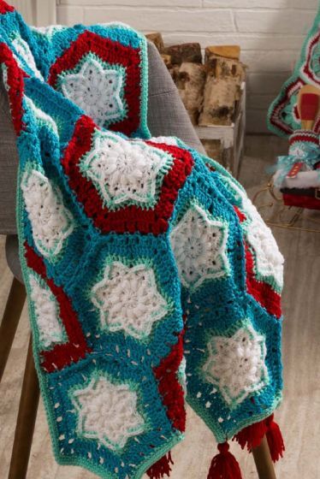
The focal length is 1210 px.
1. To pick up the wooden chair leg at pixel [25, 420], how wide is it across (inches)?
1.5 in or so.
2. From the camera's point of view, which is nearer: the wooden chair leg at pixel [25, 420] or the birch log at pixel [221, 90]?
Pretty sure it's the wooden chair leg.
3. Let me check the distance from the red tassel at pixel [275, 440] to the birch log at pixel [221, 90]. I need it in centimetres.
Approximately 227.9 cm.
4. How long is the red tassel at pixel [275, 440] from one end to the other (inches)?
Around 3.9 in long.
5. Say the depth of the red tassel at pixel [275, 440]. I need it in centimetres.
Looks like 258.8 cm.
